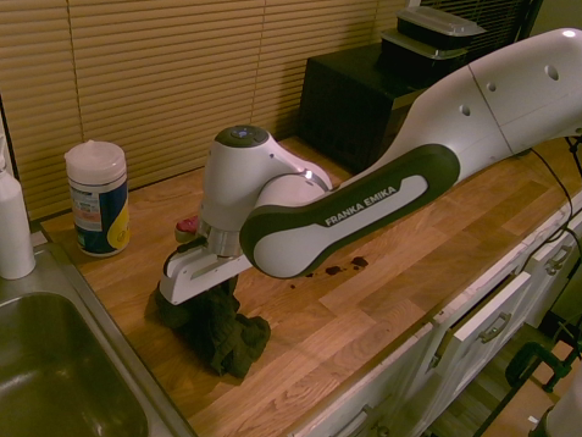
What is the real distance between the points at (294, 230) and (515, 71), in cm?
27.1
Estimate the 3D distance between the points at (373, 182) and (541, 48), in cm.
20.4
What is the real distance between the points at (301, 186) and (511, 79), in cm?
25.0
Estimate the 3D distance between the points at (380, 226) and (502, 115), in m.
0.16
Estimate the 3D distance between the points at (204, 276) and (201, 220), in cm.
8.9
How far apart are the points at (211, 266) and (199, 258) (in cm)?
4.0
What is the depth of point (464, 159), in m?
0.50
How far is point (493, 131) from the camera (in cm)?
49.1
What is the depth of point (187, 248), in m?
0.67
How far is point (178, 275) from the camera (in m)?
0.67
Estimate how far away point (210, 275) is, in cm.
72.1
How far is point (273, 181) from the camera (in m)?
0.63
